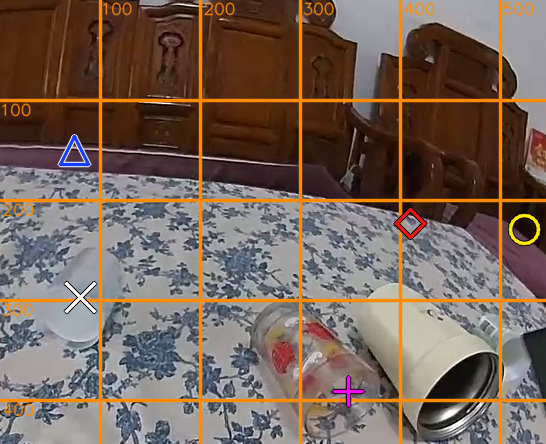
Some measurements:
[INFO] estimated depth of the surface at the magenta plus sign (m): 0.335
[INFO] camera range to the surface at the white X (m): 0.325
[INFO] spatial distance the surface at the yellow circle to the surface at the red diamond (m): 1.043
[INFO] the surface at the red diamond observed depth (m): 0.868
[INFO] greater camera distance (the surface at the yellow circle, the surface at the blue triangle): surface at the yellow circle
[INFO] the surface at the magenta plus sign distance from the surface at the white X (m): 0.224
